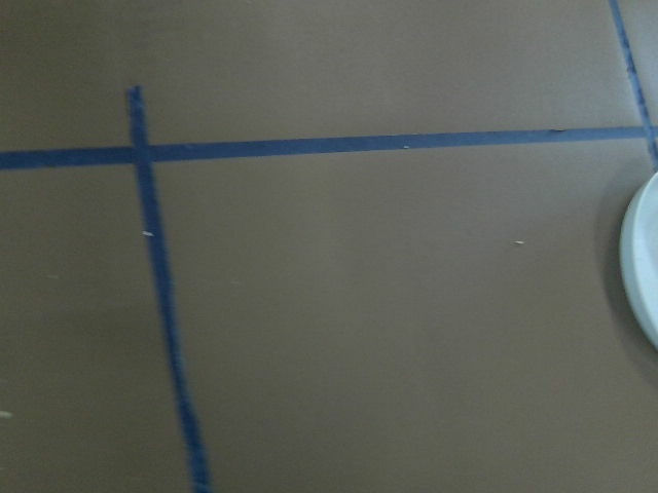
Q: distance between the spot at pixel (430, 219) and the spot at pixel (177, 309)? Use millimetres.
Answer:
Around 174 millimetres.
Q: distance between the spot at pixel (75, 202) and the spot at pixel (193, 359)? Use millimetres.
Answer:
Around 107 millimetres.
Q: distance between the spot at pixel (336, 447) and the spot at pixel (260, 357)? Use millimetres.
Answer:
Around 71 millimetres.
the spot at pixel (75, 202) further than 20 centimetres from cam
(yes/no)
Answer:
Yes.
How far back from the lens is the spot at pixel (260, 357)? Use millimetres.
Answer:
Around 277 millimetres.
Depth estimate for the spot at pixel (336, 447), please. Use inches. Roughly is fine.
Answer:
Around 11 inches.
